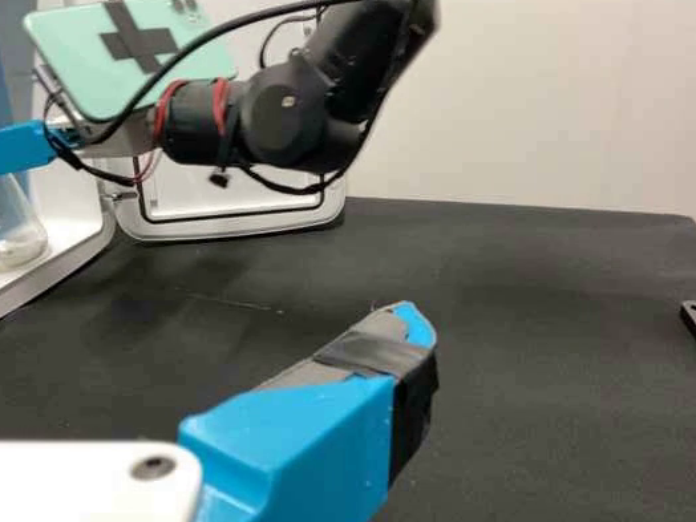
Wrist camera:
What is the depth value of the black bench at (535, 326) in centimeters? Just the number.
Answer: 51.3
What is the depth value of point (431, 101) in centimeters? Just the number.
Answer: 80.8
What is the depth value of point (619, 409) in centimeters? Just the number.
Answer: 40.7
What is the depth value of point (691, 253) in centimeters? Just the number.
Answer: 67.7
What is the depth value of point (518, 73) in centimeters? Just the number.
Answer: 78.0
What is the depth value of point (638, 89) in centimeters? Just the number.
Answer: 77.0
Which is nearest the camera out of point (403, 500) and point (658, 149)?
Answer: point (403, 500)
